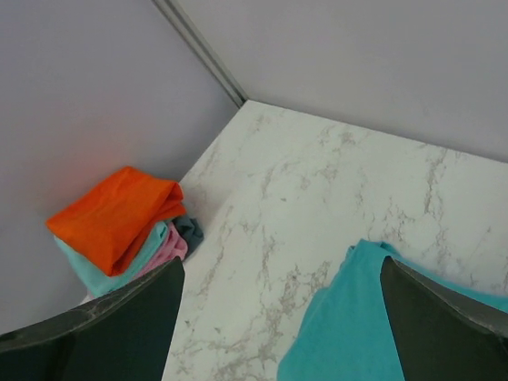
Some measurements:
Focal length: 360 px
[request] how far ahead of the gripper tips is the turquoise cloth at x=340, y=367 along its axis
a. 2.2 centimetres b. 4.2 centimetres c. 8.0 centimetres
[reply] b.
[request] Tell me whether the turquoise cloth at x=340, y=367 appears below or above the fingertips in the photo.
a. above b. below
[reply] b.
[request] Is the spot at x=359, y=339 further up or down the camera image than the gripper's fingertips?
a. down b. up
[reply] a.
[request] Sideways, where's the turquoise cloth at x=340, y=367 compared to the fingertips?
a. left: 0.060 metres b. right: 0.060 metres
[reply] b.
